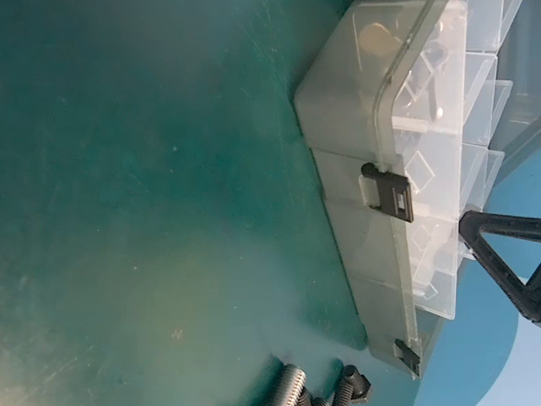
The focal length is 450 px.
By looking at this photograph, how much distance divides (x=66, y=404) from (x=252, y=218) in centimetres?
10.3

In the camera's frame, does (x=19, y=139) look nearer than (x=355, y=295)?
Yes

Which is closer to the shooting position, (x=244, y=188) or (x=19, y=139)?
(x=19, y=139)

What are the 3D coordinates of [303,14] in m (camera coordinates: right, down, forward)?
(0.013, -0.076, 0.203)

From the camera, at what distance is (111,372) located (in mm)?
159

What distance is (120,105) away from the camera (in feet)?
0.448

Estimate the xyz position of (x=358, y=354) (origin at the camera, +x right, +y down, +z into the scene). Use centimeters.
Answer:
(7.4, 12.2, 39.0)

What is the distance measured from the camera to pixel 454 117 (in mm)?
246

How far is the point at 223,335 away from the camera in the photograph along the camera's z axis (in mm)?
213

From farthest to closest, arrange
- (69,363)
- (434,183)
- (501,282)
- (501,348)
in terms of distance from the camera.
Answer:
(501,348) > (501,282) > (434,183) > (69,363)

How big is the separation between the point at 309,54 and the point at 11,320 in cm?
15.9

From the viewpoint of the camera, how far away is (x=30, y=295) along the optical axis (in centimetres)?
12.6

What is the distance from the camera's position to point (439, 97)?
0.775 ft

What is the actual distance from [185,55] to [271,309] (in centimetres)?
13.9

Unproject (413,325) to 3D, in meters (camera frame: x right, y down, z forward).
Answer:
(0.096, 0.079, 0.313)

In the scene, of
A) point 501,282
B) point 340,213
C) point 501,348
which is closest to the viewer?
point 340,213

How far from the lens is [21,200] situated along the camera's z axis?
118 mm

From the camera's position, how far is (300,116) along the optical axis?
0.215m

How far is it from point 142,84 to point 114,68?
0.011 metres

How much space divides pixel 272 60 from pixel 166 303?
0.103 metres

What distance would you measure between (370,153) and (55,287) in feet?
0.453

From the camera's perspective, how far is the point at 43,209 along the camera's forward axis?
0.123 m

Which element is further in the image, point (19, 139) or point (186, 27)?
point (186, 27)
